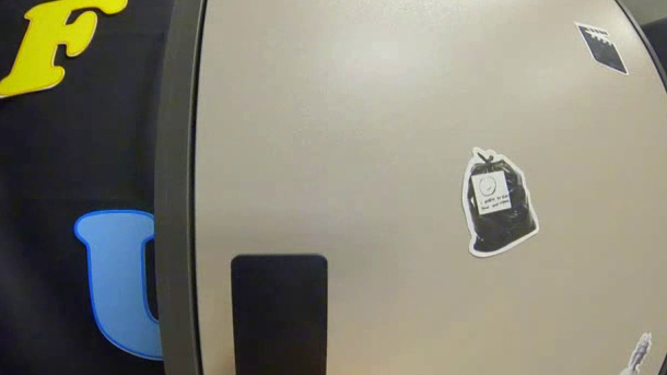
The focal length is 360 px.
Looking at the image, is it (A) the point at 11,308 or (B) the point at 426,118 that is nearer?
(B) the point at 426,118

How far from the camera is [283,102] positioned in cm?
15.6

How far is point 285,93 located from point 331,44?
0.131 feet

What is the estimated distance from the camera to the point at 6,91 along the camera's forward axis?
48.5cm

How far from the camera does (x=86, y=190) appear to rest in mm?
511

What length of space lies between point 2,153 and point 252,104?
2.178 ft

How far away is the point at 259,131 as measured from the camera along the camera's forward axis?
0.498 feet

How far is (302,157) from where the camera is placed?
15.3 cm

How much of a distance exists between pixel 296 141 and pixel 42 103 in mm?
666

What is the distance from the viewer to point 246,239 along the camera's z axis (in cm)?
14.3

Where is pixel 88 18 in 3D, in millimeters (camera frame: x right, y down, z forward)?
(-498, -457, 560)

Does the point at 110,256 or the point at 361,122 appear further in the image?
the point at 110,256

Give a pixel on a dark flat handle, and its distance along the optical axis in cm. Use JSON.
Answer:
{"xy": [279, 367], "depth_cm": 9.8}

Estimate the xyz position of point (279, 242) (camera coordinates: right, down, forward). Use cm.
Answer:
(-2.2, 2.6, 14.6)

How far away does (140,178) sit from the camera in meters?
0.544

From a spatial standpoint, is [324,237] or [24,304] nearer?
[324,237]

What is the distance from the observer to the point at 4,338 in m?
0.383

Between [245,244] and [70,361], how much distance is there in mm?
581
